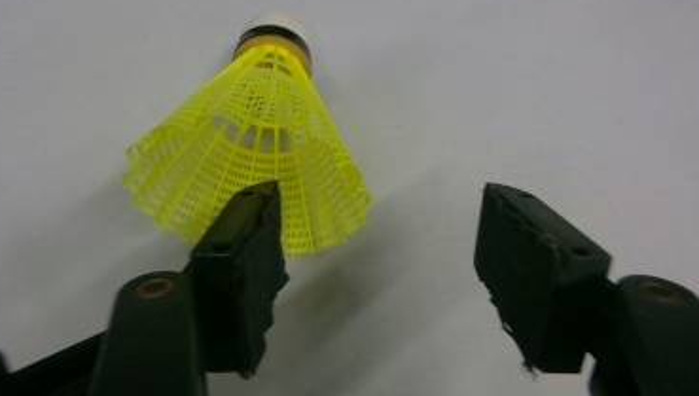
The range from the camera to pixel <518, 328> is 0.08 m.
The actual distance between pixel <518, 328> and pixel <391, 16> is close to 0.13 m.
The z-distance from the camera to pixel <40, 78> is 0.14 m.
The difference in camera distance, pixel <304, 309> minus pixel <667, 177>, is -0.03 m.
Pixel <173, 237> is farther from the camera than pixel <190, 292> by 0.06 m.
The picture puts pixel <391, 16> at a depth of 0.17 m.
